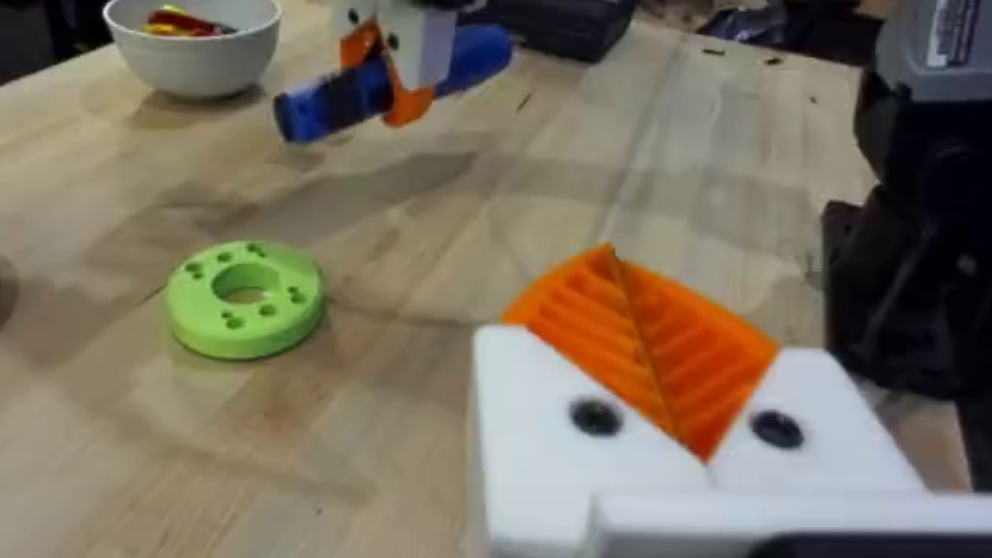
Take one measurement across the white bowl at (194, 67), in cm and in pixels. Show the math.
True span ≈ 13.1 cm
Edge pixels: (115, 41), (276, 41)
Span in the image = 276 - 115 = 161 px
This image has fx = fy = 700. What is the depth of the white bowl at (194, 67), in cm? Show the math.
Depth = focal length * true span / span in the image = 700 * 13.1 / 161 = 57.0 cm
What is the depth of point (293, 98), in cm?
43.5
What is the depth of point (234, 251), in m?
0.43
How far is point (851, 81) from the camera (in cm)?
81.8
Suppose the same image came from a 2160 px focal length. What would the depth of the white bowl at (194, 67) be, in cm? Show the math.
Depth = focal length * true span / span in the image = 2160 * 13.1 / 161 = 175.8 cm
